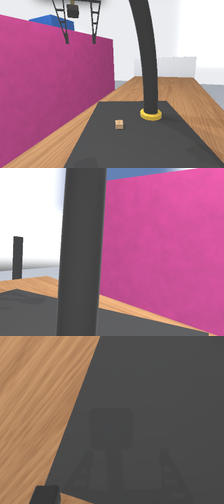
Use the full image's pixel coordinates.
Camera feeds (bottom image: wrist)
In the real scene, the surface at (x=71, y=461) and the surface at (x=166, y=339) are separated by 21.4 cm, point to point.
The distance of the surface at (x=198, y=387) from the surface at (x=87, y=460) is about 18.5 cm.
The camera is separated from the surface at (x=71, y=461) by 47.7 cm.
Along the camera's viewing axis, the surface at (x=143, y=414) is 44.2 cm out.
